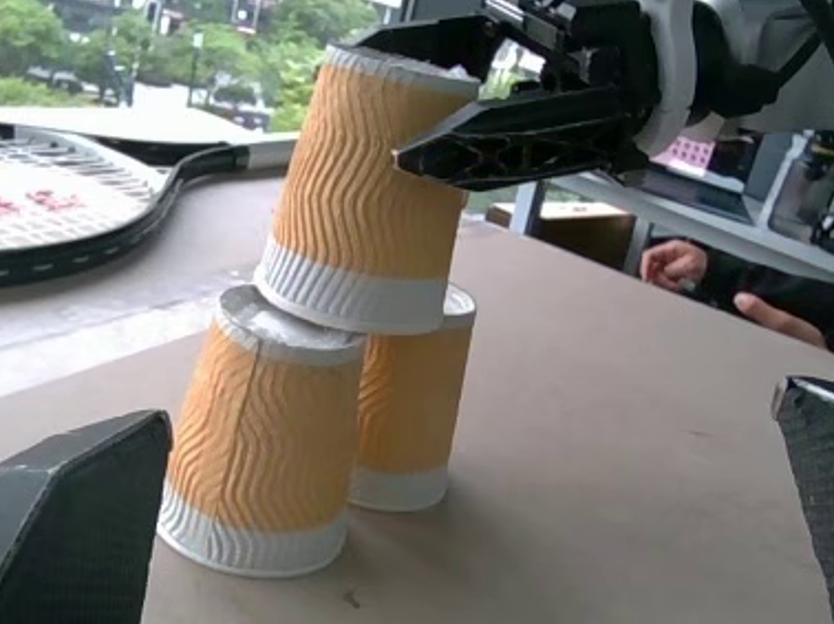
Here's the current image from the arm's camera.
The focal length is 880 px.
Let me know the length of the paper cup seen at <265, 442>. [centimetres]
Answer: about 8.7 centimetres
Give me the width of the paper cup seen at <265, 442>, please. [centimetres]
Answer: about 5.9 centimetres
